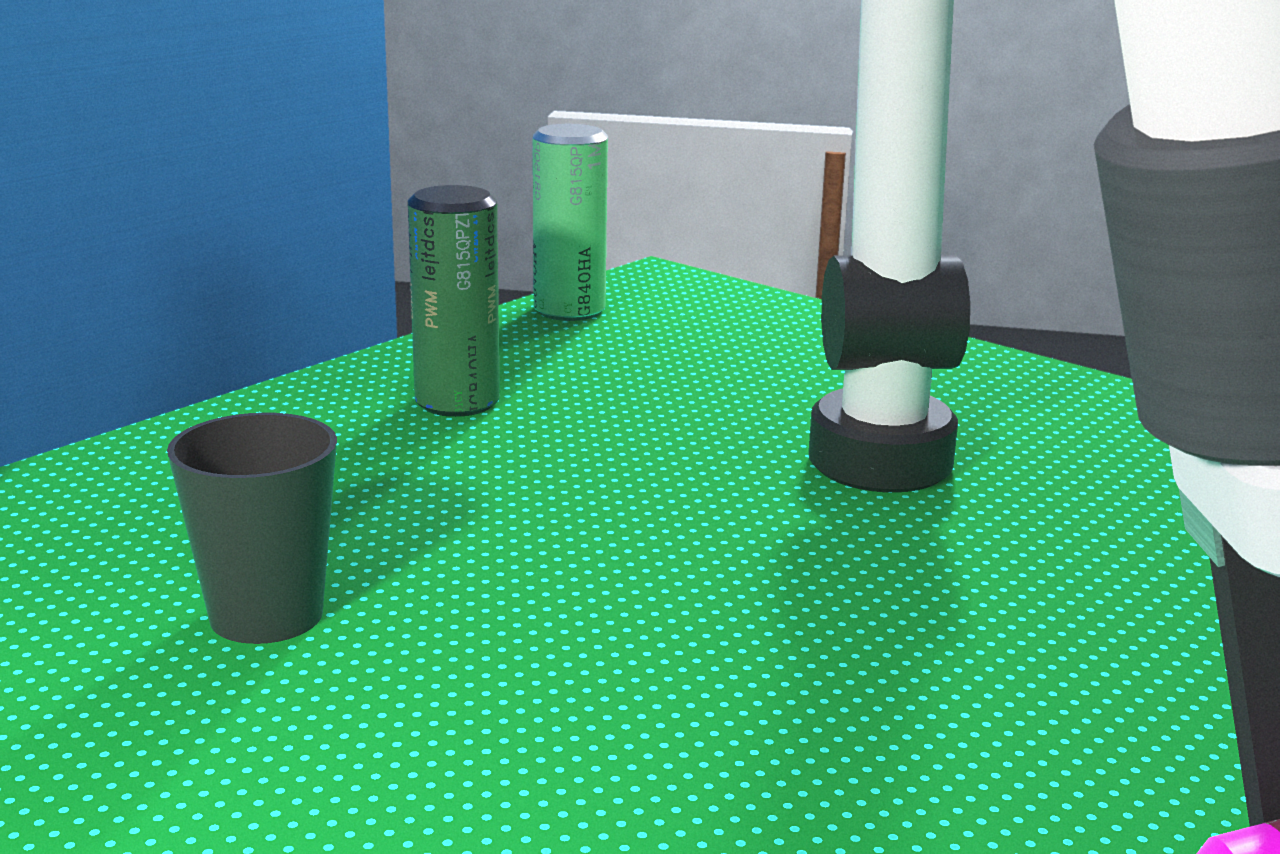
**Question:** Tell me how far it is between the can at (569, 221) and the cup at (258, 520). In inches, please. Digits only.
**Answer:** 18.9

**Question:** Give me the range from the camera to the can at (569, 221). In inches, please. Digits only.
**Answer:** 43.6

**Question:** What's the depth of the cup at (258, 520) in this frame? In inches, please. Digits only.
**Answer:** 26.8

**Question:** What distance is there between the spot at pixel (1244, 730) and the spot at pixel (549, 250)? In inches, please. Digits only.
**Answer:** 29.8

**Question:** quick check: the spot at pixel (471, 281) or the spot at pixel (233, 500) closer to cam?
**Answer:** spot at pixel (233, 500)

